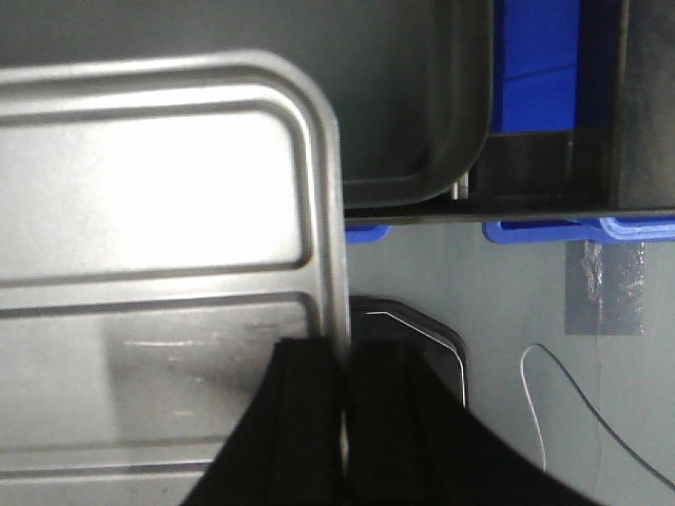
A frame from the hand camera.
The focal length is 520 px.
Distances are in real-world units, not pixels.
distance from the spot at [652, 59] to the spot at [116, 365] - 216 mm
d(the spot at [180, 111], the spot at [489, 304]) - 893 mm
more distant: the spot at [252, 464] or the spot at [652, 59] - the spot at [652, 59]
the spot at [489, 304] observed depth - 939 mm
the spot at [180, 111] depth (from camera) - 115 mm
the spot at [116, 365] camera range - 126 mm
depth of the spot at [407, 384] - 96 mm
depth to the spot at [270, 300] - 121 mm
